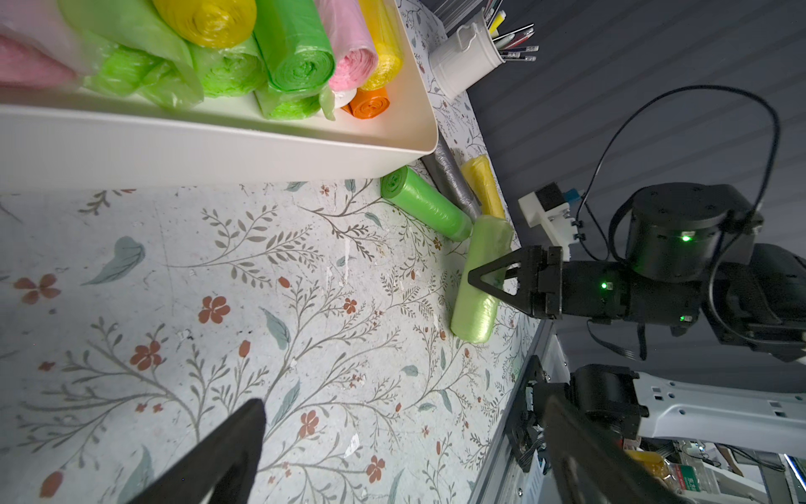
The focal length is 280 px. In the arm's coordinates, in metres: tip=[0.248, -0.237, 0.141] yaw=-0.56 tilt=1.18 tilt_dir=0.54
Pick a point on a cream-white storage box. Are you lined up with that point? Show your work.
Cream-white storage box: at (218, 149)
Spot straight below the gripper: (246, 412)
Gap right in the image ≈ -0.066 m
Gap up in the image ≈ 0.106 m
Image right, in the arm's axes = (cos(yaw), sin(yaw)) = (cos(-0.56), sin(-0.56)) = (0.847, -0.531)
Image up, in the arm's axes = (-sin(yaw), cos(yaw)) = (0.531, 0.847)
Move = gap right × image right + gap up × image up = -0.066 × (0.847, -0.531) + 0.106 × (0.531, 0.847) = (0.000, 0.125) m
Goal = tip + move = (0.248, -0.237) + (0.000, 0.125) = (0.248, -0.112) m
Distance to move = √(0.000² + 0.125²) = 0.125 m
Lined up (within 0.02 m)? 0.125 ≥ 0.02, so no
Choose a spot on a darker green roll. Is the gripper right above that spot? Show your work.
Darker green roll: at (425, 202)
Spot straight below the gripper: (246, 412)
Gap right in the image ≈ 0.135 m
Gap up in the image ≈ 0.203 m
Image right, in the arm's axes = (cos(yaw), sin(yaw)) = (cos(-0.56), sin(-0.56)) = (0.847, -0.531)
Image up, in the arm's axes = (-sin(yaw), cos(yaw)) = (0.531, 0.847)
Move = gap right × image right + gap up × image up = 0.135 × (0.847, -0.531) + 0.203 × (0.531, 0.847) = (0.222, 0.100) m
Goal = tip + move = (0.248, -0.237) + (0.222, 0.100) = (0.470, -0.137) m
Distance to move = √(0.222² + 0.100²) = 0.243 m
Lined up (within 0.02 m)? 0.243 ≥ 0.02, so no
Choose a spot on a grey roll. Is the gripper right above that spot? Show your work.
Grey roll: at (449, 178)
Spot straight below the gripper: (246, 412)
Gap right in the image ≈ 0.197 m
Gap up in the image ≈ 0.278 m
Image right, in the arm's axes = (cos(yaw), sin(yaw)) = (cos(-0.56), sin(-0.56)) = (0.847, -0.531)
Image up, in the arm's axes = (-sin(yaw), cos(yaw)) = (0.531, 0.847)
Move = gap right × image right + gap up × image up = 0.197 × (0.847, -0.531) + 0.278 × (0.531, 0.847) = (0.314, 0.131) m
Goal = tip + move = (0.248, -0.237) + (0.314, 0.131) = (0.562, -0.106) m
Distance to move = √(0.314² + 0.131²) = 0.340 m
Lined up (within 0.02 m)? 0.340 ≥ 0.02, so no
